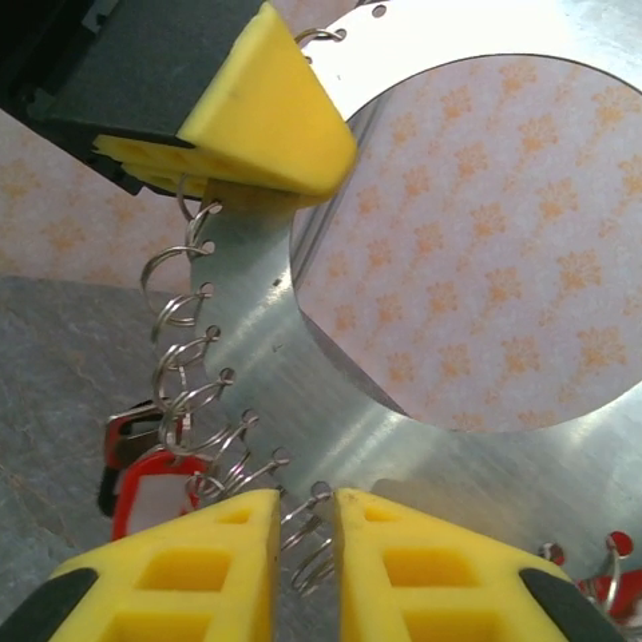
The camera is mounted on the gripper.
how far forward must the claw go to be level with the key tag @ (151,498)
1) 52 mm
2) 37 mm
2
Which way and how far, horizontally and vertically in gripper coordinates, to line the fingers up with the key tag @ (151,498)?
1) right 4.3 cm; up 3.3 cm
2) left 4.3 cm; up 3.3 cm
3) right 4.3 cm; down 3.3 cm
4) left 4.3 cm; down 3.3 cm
4
